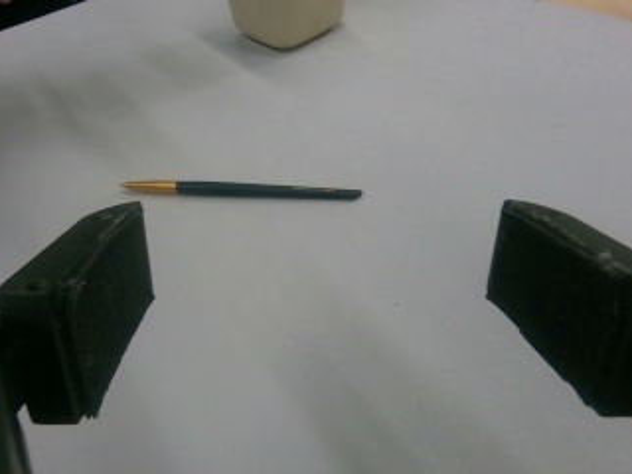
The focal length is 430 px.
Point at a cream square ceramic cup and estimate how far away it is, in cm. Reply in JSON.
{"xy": [283, 24], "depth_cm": 33.9}
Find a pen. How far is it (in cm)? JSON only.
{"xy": [190, 188], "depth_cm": 25.5}
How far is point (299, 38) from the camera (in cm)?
35.2
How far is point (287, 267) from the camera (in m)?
0.21
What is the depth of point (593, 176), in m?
0.22
